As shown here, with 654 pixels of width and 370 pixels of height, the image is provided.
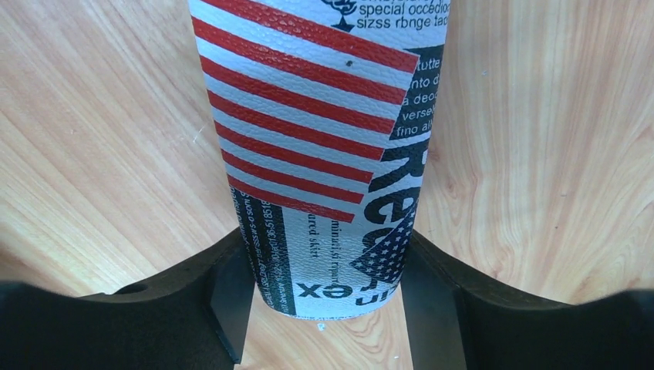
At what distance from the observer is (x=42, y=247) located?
0.476ft

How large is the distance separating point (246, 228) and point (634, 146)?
0.577 feet

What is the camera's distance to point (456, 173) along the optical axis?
0.487 feet

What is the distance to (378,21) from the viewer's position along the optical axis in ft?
0.226

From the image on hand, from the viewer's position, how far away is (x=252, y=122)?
0.272 ft

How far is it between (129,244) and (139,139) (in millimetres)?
58

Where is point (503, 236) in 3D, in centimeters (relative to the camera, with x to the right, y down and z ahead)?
(9.3, 2.6, 18.0)

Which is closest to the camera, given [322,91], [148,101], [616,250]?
[322,91]

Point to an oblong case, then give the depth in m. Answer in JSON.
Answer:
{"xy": [324, 139], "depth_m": 0.084}

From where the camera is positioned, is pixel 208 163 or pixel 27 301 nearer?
pixel 27 301

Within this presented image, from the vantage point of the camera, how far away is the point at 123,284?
6.54 inches

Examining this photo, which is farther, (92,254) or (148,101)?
(92,254)

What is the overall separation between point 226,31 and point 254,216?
0.172 feet

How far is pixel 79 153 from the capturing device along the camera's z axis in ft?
0.395

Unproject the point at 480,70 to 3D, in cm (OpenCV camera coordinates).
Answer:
(5.3, -4.3, 12.0)

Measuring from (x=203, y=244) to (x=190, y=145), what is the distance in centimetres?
5.4

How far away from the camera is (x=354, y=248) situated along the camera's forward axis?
0.350 feet

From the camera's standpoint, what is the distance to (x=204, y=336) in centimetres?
8.4
